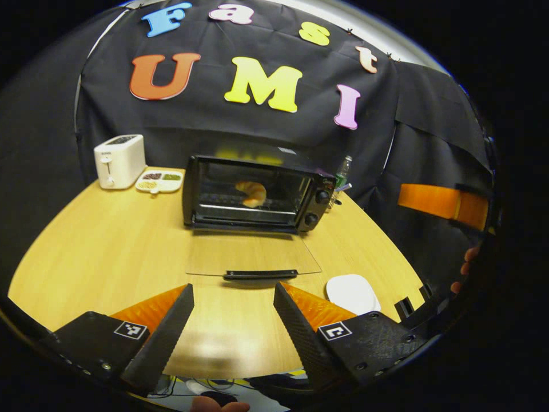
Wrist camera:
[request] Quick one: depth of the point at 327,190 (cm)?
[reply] 39.8 cm
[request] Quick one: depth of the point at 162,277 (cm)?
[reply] 24.5 cm
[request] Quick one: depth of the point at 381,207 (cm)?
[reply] 98.3 cm
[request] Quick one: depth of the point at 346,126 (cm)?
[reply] 81.3 cm
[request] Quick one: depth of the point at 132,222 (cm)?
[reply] 32.7 cm
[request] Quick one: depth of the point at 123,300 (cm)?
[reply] 17.3 cm
